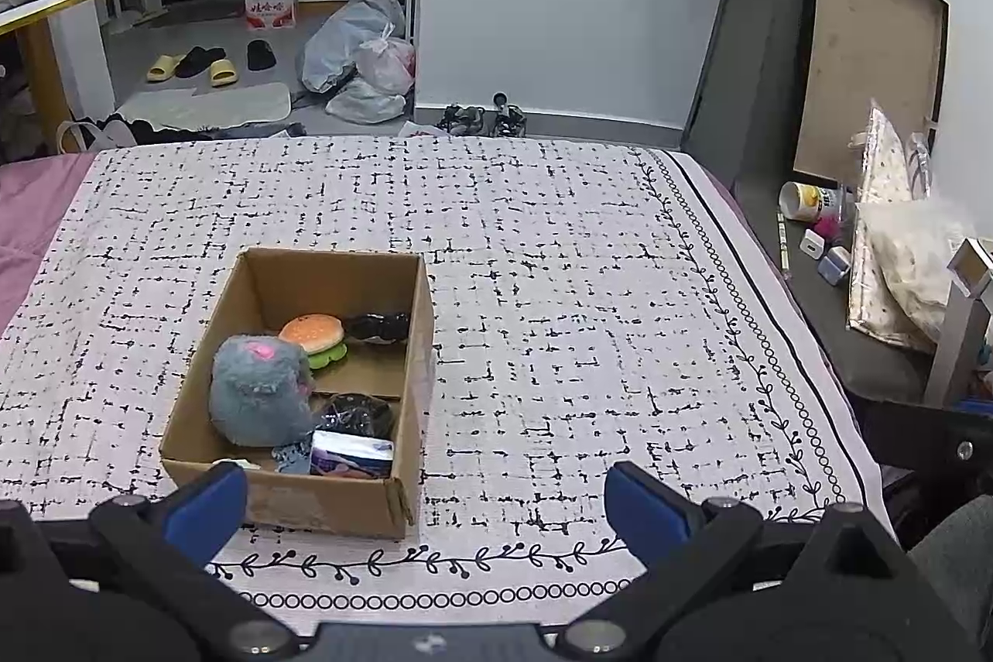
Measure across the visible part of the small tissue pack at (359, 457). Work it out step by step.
Real size ~ 5.2 cm
Opposite edges: (309, 450), (392, 463)
Size in pixels = sqrt((392 - 309)**2 + (463 - 450)**2) = 84 px
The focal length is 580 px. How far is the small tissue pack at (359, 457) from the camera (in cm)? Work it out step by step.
Distance from the camera = focal length * real size / size in pixels = 580 * 5.2 / 84 = 35.9 cm
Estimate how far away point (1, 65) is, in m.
1.15
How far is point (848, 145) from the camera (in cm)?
74.4
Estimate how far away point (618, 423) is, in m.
0.49
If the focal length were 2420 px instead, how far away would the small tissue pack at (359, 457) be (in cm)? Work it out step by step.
Distance from the camera = focal length * real size / size in pixels = 2420 * 5.2 / 84 = 149.8 cm
